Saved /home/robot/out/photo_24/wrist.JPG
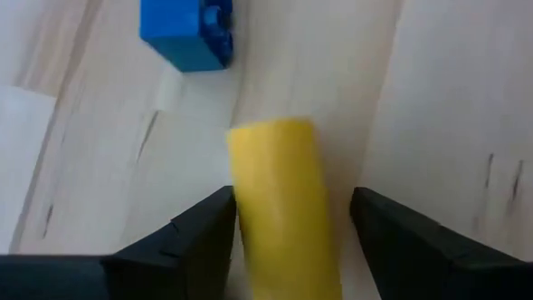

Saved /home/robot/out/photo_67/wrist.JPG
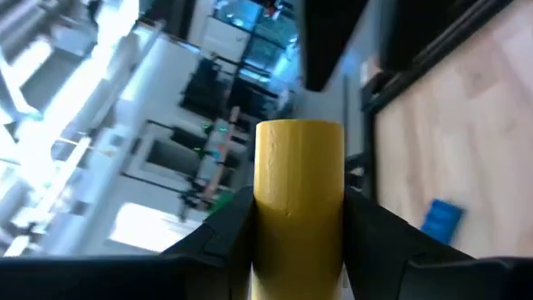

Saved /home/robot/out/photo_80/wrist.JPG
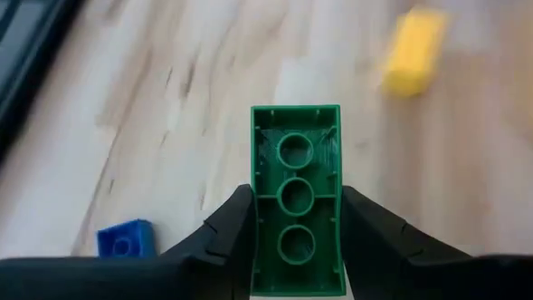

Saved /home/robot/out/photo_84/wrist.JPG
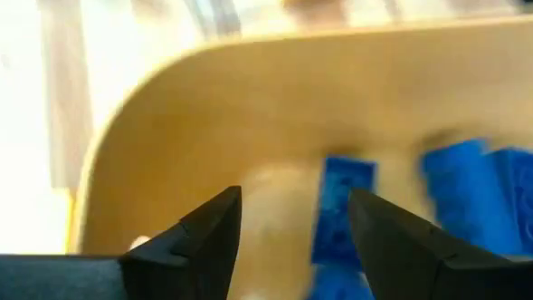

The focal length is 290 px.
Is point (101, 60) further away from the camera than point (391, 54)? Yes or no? yes
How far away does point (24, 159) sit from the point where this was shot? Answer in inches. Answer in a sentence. It's 8.8 inches away.
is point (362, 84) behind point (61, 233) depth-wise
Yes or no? no
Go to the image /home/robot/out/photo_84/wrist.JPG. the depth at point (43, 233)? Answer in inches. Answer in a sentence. It's 8.1 inches away.
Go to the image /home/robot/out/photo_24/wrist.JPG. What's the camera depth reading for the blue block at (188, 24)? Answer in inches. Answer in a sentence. The depth is 3.6 inches.
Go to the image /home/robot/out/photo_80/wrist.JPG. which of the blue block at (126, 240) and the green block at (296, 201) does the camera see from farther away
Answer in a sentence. I'd go with the blue block.
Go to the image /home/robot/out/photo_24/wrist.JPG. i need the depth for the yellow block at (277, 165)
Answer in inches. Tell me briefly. 3.4 inches from the camera.
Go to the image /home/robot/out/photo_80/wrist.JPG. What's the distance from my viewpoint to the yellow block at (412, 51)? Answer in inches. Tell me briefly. Close to 8.4 inches.
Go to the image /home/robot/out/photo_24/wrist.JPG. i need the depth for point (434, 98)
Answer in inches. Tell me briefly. Looks like 4.3 inches.
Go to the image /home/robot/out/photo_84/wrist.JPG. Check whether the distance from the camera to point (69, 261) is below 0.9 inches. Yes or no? no
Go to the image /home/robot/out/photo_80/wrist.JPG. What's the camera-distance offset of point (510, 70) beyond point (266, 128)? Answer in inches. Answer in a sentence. It's 4.6 inches deeper.
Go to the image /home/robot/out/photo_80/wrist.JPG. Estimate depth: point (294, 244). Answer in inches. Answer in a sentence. It's roughly 4.2 inches from the lens.
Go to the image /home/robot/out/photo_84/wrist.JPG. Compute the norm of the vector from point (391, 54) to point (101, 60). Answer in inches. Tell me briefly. Roughly 9.1 inches.
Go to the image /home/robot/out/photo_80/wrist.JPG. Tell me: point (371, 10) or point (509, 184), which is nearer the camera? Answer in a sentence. The closer one is point (509, 184).
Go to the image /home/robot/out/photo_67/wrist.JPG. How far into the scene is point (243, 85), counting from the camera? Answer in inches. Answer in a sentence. That's 195.1 inches.
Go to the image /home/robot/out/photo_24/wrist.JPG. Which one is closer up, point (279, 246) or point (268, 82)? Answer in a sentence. It's point (279, 246).
